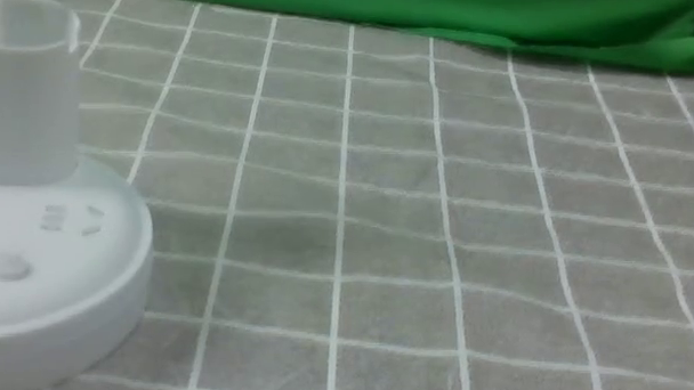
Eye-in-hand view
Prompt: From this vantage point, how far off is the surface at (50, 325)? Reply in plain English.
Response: The surface at (50, 325) appears at a camera distance of 32.3 centimetres.

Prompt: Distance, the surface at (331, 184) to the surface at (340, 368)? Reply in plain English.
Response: The real-world distance between the surface at (331, 184) and the surface at (340, 368) is approximately 12.7 centimetres.

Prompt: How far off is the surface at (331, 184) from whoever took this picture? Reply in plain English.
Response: The distance from the camera to the surface at (331, 184) comes out to 47.0 centimetres.

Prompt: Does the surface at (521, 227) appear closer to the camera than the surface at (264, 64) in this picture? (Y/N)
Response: Y

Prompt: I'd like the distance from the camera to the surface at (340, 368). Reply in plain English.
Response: In this image, the depth of the surface at (340, 368) is roughly 36.2 centimetres.

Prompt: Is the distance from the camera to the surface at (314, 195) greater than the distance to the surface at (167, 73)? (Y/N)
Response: N

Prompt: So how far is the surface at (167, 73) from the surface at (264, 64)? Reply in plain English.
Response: Going straight from the surface at (167, 73) to the surface at (264, 64) covers 5.6 centimetres.

